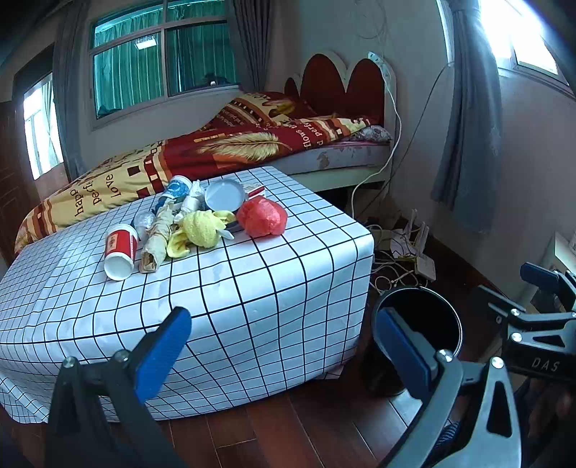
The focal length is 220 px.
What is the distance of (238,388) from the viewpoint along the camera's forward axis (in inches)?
15.24

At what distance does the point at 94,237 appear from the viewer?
0.431m

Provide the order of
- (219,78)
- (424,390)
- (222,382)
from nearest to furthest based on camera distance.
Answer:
(424,390), (222,382), (219,78)

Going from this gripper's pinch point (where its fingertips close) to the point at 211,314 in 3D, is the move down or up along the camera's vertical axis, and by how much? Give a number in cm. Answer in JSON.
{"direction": "down", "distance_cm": 5.2}

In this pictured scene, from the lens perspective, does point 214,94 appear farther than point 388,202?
Yes

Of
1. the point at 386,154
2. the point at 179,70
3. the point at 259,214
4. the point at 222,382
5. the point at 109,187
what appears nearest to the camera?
the point at 259,214

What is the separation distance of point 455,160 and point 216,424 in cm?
115.3

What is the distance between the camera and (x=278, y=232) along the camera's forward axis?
33.6cm

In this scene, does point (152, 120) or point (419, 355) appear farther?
point (152, 120)

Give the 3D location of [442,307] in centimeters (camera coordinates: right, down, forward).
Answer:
(40.6, 15.8, 43.3)

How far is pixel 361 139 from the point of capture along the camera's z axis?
0.907 meters

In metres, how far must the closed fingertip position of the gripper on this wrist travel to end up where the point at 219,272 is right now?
0.181

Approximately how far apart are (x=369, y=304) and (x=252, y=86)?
212.7 centimetres

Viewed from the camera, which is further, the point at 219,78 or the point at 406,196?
the point at 219,78

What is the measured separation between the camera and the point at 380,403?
44.8 cm

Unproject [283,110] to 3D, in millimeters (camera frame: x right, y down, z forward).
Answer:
(9, -976, 1379)

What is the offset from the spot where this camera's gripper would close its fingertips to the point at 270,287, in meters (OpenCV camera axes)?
(-0.015, 0.020, 0.151)

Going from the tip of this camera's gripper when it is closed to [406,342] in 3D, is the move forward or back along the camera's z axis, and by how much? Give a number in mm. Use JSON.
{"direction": "back", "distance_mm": 51}

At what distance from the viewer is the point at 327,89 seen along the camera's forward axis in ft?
4.107

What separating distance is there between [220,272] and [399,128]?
1.145 metres

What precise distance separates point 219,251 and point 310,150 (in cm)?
66.8

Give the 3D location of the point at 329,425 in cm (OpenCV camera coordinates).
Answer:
(12.3, 46.6, 41.9)

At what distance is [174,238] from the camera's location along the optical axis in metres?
0.323

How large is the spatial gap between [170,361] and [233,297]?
17.8cm

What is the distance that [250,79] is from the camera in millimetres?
1681

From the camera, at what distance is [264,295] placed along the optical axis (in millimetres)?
280

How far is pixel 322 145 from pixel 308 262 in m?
0.709
